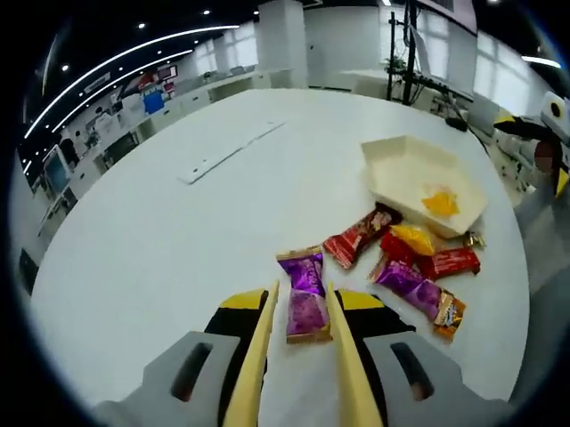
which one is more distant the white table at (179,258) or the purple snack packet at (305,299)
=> the white table
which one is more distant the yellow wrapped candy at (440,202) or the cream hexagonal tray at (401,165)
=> the cream hexagonal tray
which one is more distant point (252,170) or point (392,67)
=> point (392,67)
